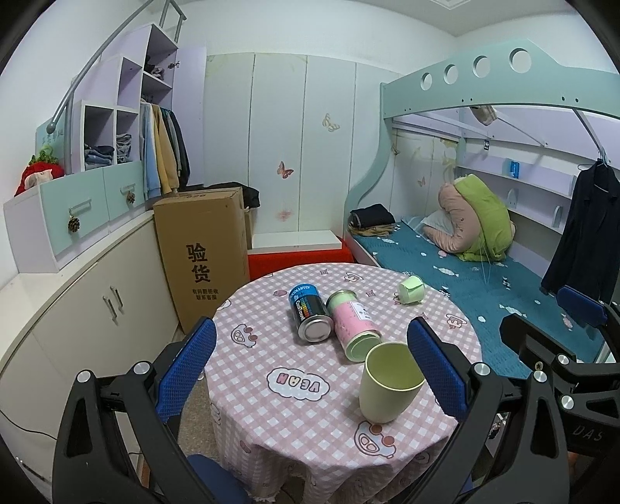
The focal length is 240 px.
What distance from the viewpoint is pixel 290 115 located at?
5.176 feet

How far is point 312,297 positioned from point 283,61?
180.3cm

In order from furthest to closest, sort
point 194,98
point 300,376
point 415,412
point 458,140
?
point 458,140 > point 194,98 > point 300,376 > point 415,412

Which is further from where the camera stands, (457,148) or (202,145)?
(457,148)

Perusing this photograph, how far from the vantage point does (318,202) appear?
189.4 cm

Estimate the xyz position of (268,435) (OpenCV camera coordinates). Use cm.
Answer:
(-5.5, 24.0, 24.4)

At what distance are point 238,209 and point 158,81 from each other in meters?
1.08

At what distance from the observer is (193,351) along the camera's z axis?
8.6 centimetres

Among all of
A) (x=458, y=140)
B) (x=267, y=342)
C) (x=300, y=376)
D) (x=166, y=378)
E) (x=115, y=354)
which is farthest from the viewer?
(x=458, y=140)

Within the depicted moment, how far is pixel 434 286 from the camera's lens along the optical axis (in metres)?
1.12

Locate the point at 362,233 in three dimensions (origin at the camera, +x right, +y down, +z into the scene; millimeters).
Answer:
(388, -137, 1755)

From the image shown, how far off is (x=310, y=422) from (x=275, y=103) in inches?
72.86

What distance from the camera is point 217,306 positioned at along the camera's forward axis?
1264mm

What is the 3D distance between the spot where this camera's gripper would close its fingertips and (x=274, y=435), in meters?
0.24

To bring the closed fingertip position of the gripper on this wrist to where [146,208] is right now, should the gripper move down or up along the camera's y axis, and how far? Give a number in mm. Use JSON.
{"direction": "up", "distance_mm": 282}

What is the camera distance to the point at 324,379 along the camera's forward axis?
1.119 feet

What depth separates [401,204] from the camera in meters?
2.02

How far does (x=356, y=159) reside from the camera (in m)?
1.80

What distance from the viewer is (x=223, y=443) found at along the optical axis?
0.993 ft

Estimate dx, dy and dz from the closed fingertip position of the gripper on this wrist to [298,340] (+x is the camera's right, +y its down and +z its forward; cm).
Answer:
(-2.1, 12.8, 29.5)

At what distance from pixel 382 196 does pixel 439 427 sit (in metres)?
1.92

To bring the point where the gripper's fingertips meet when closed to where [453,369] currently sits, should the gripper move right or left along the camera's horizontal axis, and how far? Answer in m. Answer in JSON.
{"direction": "right", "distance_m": 0.052}

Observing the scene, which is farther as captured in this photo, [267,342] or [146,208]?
[146,208]

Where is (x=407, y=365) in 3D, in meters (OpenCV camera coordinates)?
(0.128, 0.148, 0.271)

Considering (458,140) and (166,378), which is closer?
(166,378)

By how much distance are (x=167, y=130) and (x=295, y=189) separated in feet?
3.46

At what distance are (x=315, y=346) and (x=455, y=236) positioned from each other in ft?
4.78
